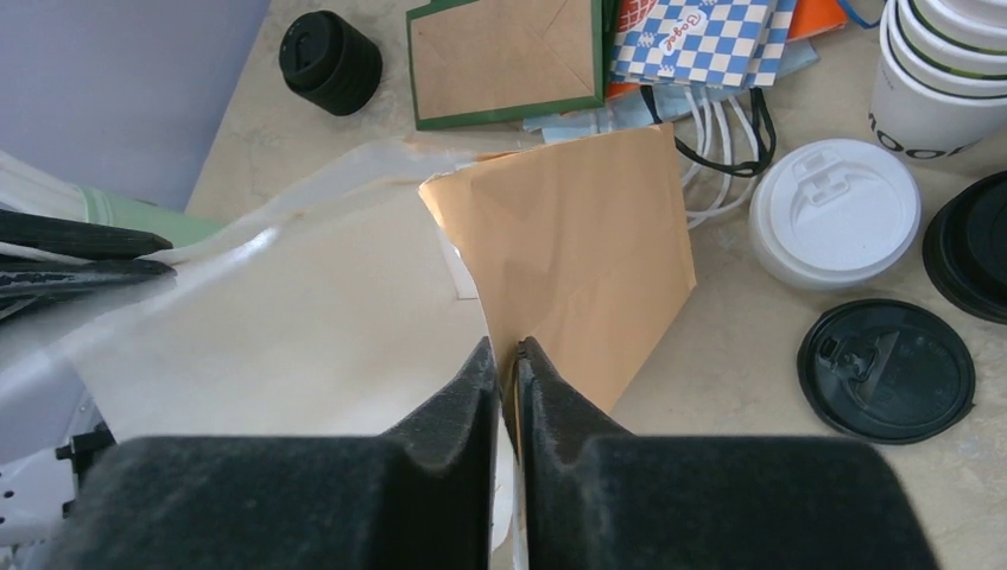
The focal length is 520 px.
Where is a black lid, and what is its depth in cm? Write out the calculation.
Location: (886, 371)
Opposite edges: (886, 299), (886, 443)
Apparent span = 443 - 299 = 144 px
Physical span ≈ 8.6 cm
Depth = focal length * physical span / apparent span = 520 * 8.6 / 144 = 31.1 cm
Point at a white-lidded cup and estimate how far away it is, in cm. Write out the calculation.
Location: (834, 214)
Opposite edges: (834, 139), (834, 289)
Apparent span = 289 - 139 = 150 px
Physical span ≈ 9.0 cm
Depth = focal length * physical span / apparent span = 520 * 9.0 / 150 = 31.2 cm
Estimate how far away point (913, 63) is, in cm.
23.6
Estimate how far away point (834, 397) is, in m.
0.32
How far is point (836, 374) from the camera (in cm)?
31.7
